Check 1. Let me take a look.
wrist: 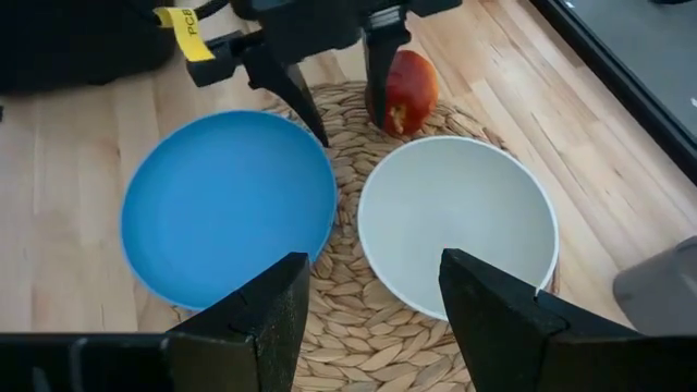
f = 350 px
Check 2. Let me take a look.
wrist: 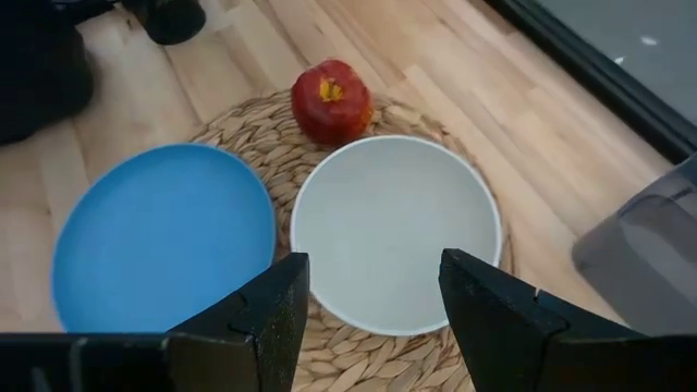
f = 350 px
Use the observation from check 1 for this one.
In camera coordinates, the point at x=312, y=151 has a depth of 343 millimetres.
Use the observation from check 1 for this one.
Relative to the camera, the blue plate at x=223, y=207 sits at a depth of 342 millimetres.
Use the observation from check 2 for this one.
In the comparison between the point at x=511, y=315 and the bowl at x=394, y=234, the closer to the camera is the point at x=511, y=315.
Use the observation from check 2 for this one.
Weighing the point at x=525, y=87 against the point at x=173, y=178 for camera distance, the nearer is the point at x=173, y=178.
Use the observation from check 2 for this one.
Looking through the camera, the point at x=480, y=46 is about 426 millimetres away.
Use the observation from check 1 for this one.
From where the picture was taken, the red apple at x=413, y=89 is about 319 millimetres away.
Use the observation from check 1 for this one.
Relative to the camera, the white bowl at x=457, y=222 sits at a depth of 320 millimetres.
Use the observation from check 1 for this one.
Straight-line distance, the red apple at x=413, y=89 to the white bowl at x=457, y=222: 127 millimetres.
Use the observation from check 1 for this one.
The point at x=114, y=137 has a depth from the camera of 404 millimetres.
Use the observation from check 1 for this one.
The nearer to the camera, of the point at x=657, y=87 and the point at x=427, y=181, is the point at x=427, y=181.
